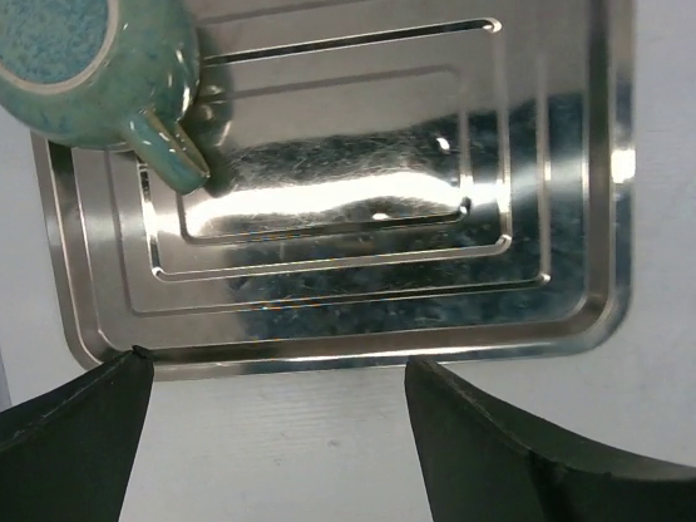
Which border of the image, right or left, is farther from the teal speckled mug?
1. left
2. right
2. right

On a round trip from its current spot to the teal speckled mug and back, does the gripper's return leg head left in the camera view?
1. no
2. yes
1. no

